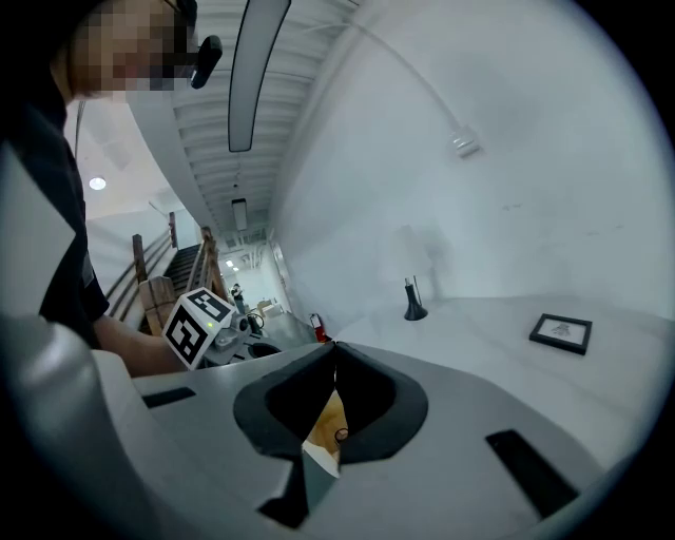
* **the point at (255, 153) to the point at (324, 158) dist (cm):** 113.4
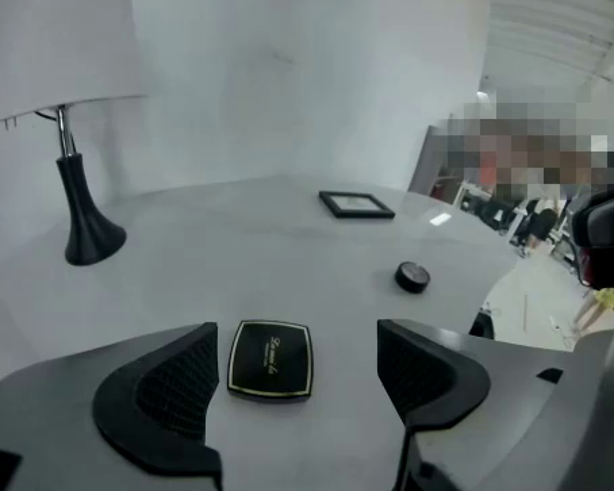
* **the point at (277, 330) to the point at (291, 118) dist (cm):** 51.4
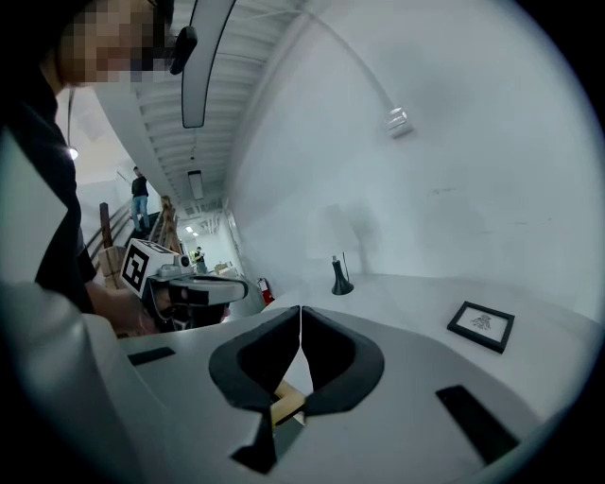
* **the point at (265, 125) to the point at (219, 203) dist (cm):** 372.3
